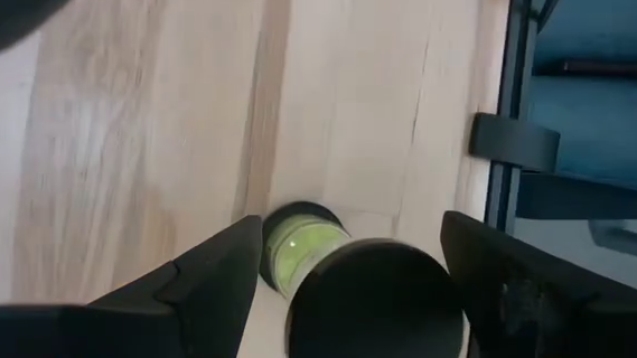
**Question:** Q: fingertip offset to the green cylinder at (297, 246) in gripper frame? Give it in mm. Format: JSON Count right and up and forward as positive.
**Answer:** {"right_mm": -21, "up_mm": -27, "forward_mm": 32}

